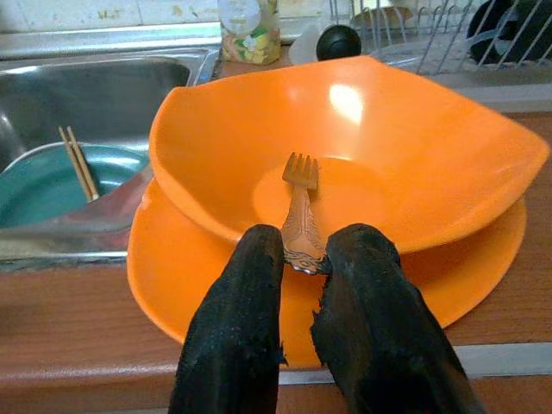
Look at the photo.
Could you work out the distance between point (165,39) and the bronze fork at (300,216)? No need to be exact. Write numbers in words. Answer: fifty-one centimetres
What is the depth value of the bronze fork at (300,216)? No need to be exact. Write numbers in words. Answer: seventeen centimetres
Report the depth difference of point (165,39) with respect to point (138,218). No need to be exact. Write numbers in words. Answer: thirty-four centimetres
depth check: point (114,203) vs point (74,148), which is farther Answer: point (74,148)
